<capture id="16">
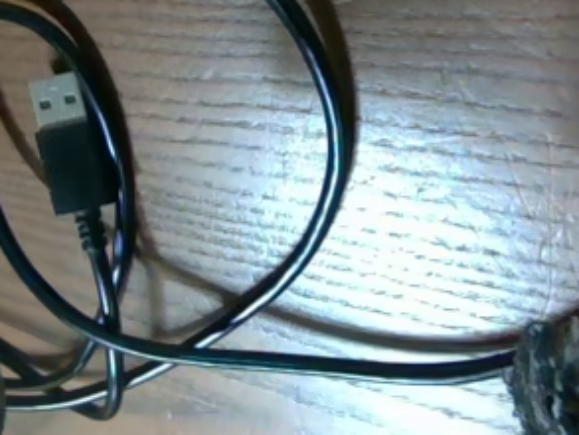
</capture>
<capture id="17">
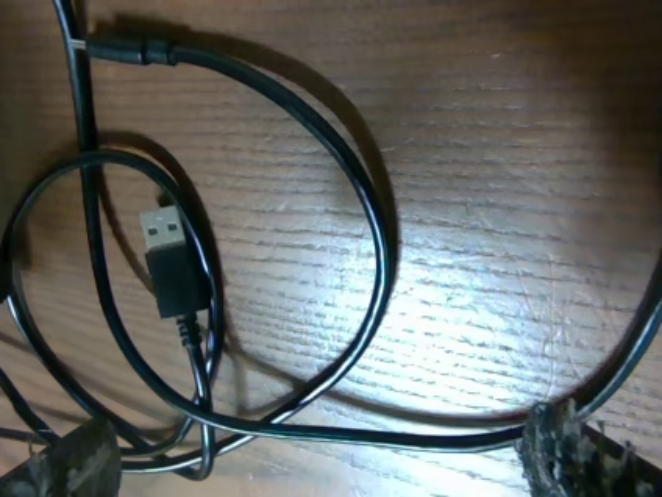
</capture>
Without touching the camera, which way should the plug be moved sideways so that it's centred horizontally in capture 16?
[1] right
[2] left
[1] right
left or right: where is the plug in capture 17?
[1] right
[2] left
[2] left
